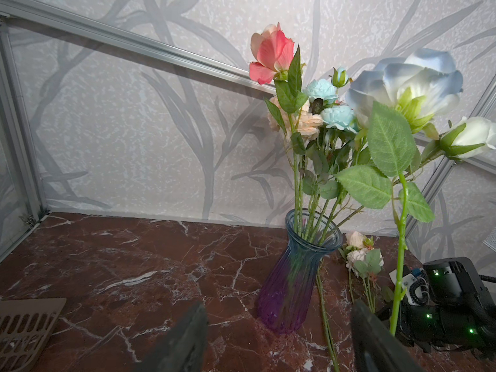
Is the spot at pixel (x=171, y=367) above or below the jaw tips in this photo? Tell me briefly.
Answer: In the photo, the spot at pixel (x=171, y=367) is below the jaw tips.
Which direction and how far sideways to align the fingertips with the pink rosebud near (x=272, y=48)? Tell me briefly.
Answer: 0.5 cm to the left, more or less.
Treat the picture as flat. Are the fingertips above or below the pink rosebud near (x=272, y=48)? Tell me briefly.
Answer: The fingertips appear below the pink rosebud near (x=272, y=48) in the picture.
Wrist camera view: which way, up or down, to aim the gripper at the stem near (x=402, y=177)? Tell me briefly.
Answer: Up in the wrist-cam view.
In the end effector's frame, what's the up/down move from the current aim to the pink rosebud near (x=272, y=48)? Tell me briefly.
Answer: That's 11.9 cm up, gripper frame.
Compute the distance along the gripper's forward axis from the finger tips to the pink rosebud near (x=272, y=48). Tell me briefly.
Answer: Looks like 28.9 cm.
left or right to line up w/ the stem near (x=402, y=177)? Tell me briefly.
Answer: That's right.
